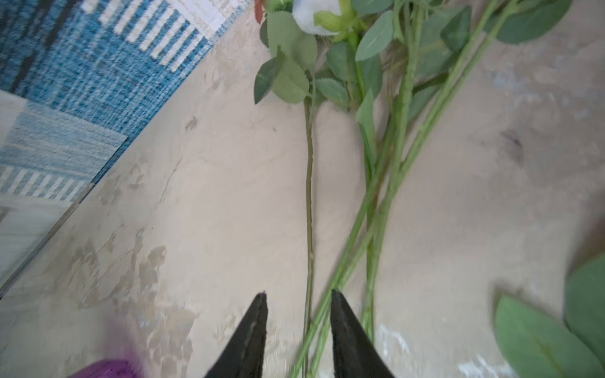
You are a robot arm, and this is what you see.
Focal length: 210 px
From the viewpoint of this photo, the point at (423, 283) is 142 mm away.
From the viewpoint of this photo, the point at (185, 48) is 297 mm away.
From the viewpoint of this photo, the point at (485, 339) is 125 mm away.
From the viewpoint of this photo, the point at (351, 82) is 172 mm away.
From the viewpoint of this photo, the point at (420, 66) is 144 mm away.
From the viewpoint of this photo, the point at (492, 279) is 127 mm away.
